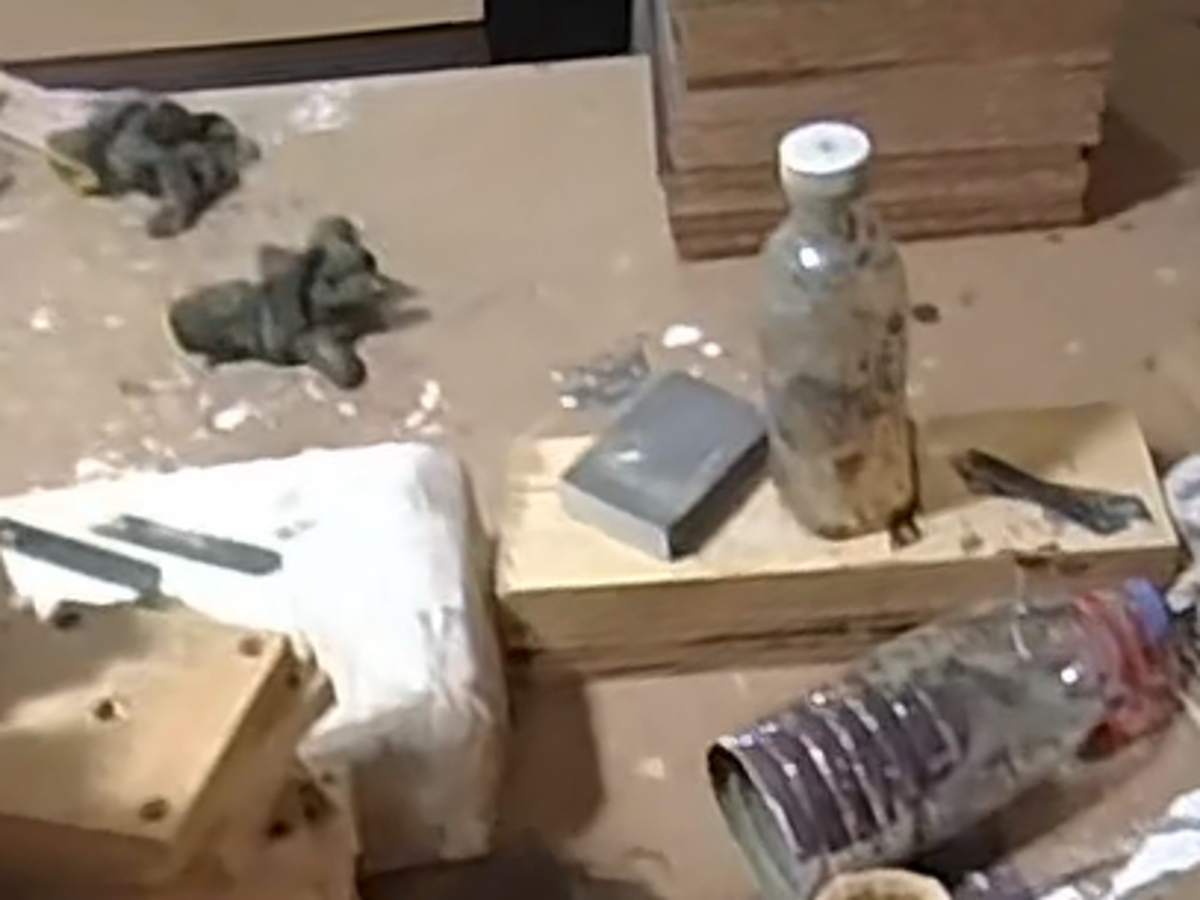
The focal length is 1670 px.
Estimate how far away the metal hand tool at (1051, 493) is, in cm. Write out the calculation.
Edges: (954, 461), (1151, 519)
Actual size across the view ≈ 10.7 cm
Size in the image = sqrt((1151 - 954)^2 + (519 - 461)^2) = 205 px
Distance = focal length * actual size / size in the image = 1670 * 10.7 / 205 = 87.2 cm
